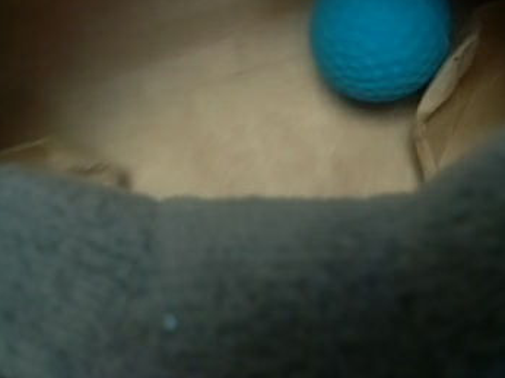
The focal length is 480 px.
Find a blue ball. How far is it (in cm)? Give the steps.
Pixel: (380, 21)
Opposite edges: (311, 27), (450, 27)
Span in pixels = 450 - 311 = 139 px
True span ≈ 3.9 cm
Distance = focal length * true span / span in pixels = 480 * 3.9 / 139 = 13.5 cm
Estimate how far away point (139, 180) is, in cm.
16.1
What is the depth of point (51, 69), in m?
0.151
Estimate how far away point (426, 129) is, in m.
0.155
